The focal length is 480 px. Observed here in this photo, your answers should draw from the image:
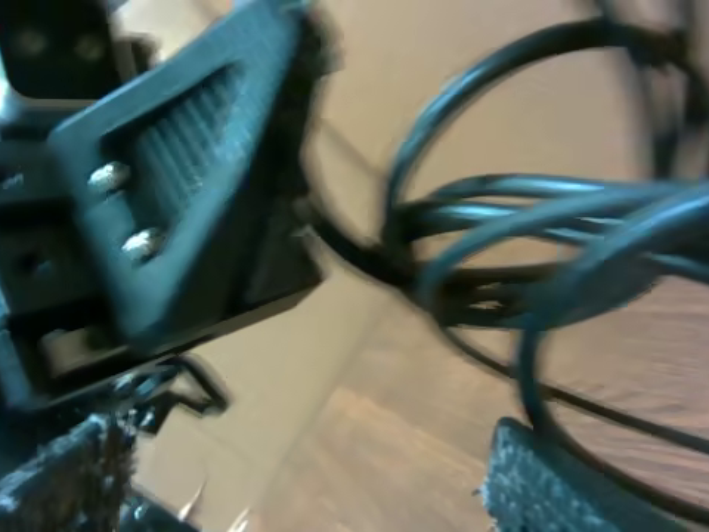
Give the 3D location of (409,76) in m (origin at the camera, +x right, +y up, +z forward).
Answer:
(0.078, 0.272, 0.691)

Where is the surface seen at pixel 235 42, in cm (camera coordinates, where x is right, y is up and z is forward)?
(-2.5, 4.7, 9.8)

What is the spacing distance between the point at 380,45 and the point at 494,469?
674 millimetres

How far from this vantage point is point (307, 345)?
98.8 cm

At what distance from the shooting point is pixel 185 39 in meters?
0.95

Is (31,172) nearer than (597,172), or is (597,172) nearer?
(31,172)

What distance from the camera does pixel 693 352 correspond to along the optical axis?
44.1 centimetres

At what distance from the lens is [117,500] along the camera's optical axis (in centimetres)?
8.3

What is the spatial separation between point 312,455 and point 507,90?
26.64 inches

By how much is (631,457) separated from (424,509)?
0.24 metres

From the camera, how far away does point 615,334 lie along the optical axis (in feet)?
1.71

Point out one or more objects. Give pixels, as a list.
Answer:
- cables (616, 200)

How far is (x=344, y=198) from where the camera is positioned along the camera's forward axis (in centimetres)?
101.7

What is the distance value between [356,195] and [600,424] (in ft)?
2.21

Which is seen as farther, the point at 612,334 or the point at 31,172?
the point at 612,334

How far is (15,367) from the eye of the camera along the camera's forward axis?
0.362 feet

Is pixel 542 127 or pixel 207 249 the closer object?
pixel 207 249

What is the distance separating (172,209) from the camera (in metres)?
0.12
